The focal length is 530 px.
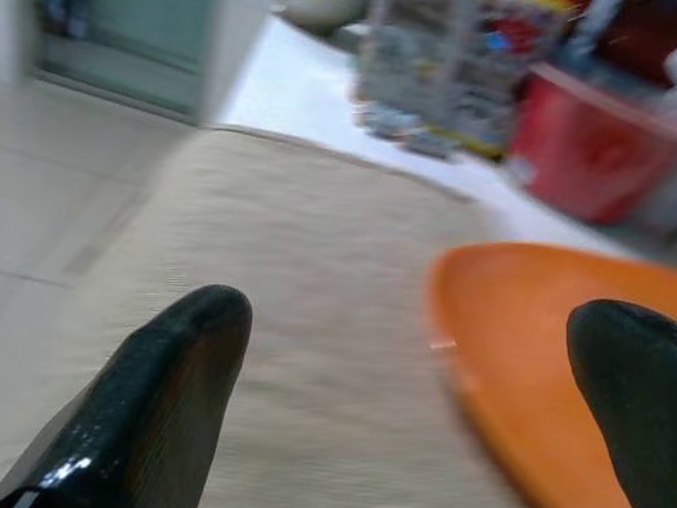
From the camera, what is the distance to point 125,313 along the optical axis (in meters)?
0.164

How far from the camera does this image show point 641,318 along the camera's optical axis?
0.082 metres

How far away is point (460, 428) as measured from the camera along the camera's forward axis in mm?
162

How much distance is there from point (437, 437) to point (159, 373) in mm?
111

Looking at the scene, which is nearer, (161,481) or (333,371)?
(161,481)

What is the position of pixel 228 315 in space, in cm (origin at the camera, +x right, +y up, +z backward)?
(-1.9, -1.1, -9.2)

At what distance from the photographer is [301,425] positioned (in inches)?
5.69

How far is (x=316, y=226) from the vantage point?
24.1cm

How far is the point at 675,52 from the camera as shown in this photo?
413 mm

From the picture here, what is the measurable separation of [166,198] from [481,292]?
0.143 metres

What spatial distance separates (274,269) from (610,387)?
13.9 cm

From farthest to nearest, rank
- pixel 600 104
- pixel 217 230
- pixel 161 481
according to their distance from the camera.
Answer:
pixel 600 104, pixel 217 230, pixel 161 481

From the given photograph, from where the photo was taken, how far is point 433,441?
0.507ft

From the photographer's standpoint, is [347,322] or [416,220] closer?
[347,322]

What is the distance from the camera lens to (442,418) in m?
0.164

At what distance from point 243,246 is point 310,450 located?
0.095 m

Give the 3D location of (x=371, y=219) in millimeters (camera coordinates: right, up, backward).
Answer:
(17, 17, -266)

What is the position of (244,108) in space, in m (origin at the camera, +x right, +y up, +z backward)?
(-0.061, 0.095, -0.349)

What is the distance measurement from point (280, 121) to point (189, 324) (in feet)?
0.945

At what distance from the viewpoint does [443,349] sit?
167mm

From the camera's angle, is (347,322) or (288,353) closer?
(288,353)

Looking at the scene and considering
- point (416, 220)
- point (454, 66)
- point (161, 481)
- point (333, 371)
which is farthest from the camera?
point (454, 66)
